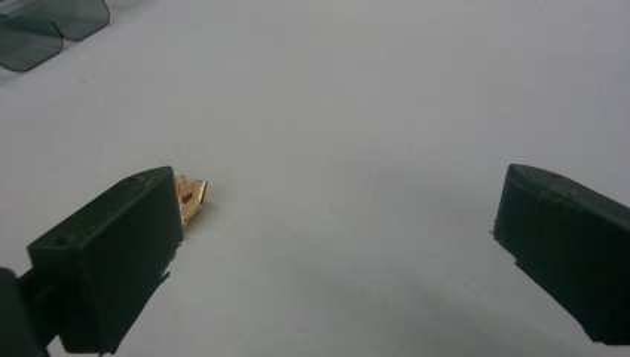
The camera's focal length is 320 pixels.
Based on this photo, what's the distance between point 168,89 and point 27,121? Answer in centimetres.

roughly 11.1 cm

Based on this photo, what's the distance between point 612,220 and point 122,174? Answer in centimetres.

roughly 21.7 cm

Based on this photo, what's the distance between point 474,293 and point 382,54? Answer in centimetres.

roughly 17.9 cm

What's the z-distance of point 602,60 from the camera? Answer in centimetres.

19.9 cm.

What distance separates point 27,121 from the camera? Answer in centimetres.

24.8 cm, roughly.

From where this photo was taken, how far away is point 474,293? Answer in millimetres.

Around 124 mm.

